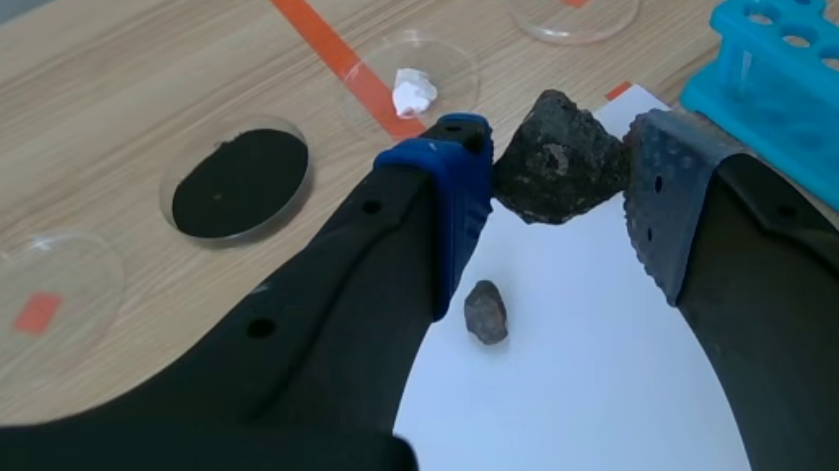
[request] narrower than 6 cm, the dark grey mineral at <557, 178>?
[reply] yes
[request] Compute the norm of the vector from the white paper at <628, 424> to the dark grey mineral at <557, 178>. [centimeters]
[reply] About 18 cm.
